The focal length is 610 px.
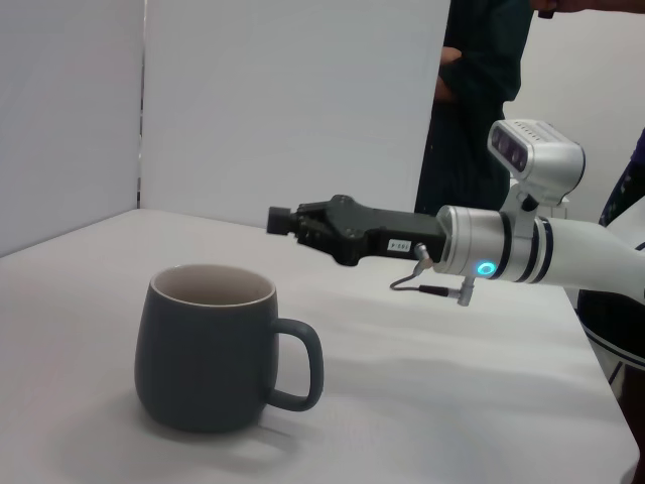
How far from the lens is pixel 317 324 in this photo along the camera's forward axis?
1.870 ft

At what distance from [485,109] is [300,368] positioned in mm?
845

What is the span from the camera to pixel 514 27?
3.705ft

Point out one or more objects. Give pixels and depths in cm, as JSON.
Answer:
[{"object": "person", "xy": [474, 101], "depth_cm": 116.9}]

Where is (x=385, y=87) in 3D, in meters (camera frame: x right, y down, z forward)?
(0.088, -0.199, 0.777)

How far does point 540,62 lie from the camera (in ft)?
5.926

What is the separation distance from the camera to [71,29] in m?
0.676

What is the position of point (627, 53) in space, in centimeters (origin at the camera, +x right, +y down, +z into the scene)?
(87.7, -53.8, 174.5)

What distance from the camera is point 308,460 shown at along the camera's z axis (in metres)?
0.374

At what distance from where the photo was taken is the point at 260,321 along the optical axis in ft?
1.264

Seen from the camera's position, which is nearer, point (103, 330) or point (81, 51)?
point (103, 330)

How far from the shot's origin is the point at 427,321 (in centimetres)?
60.9

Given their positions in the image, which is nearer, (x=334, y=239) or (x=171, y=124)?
(x=334, y=239)

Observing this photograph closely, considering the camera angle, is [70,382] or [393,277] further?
[393,277]

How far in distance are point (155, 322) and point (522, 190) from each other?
268mm

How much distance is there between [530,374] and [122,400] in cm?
32.9

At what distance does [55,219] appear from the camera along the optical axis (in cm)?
72.0

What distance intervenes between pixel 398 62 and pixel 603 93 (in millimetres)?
1272
